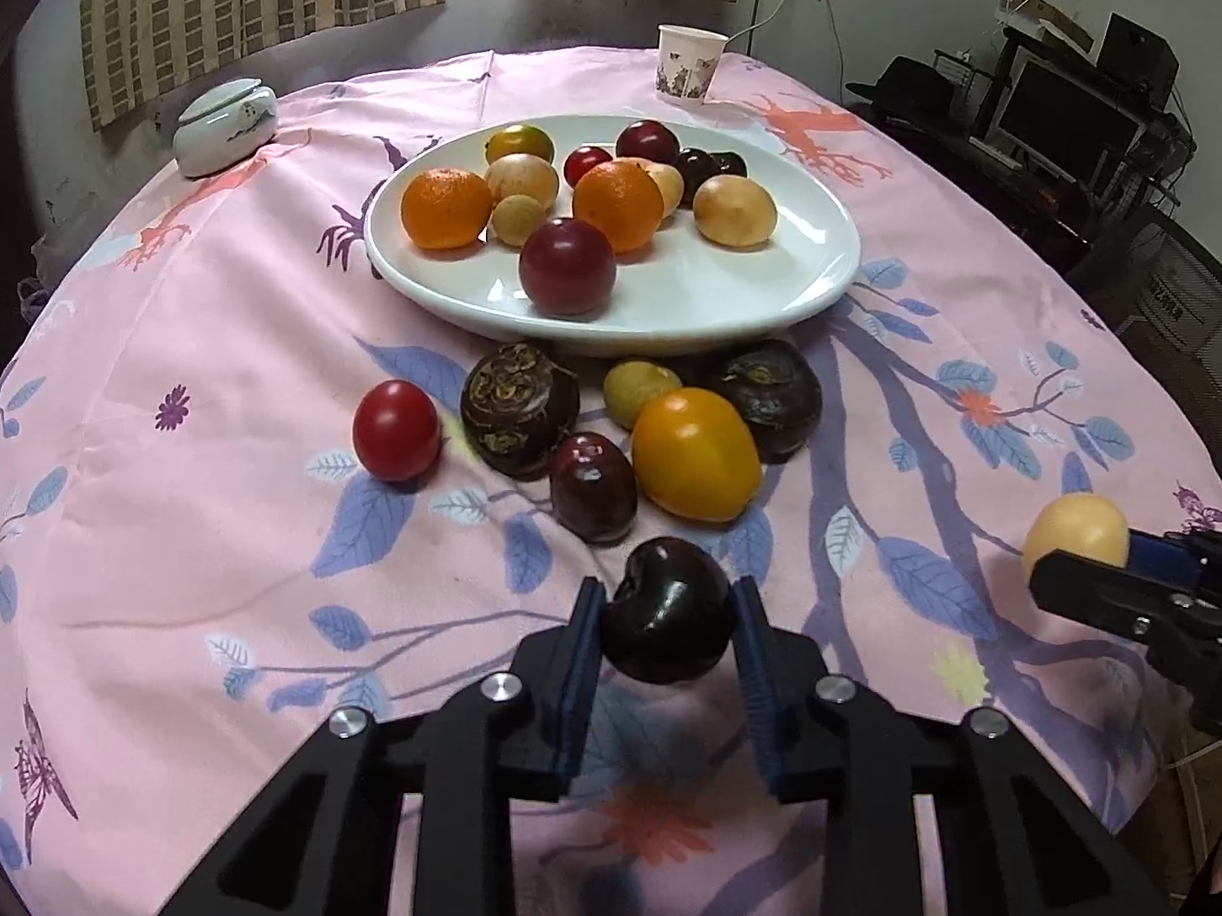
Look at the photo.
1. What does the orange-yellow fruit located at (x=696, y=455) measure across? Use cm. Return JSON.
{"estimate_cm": 3.7}
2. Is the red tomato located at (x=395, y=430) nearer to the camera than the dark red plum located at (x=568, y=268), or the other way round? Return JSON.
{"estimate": "red tomato"}
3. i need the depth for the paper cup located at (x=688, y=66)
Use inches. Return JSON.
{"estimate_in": 16.0}
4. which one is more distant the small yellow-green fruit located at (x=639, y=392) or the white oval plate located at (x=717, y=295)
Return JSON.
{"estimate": "white oval plate"}
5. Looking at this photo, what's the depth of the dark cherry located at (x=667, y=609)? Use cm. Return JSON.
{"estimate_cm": 10.5}
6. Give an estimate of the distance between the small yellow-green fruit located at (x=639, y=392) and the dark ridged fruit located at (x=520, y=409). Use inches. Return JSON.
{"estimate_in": 1.6}
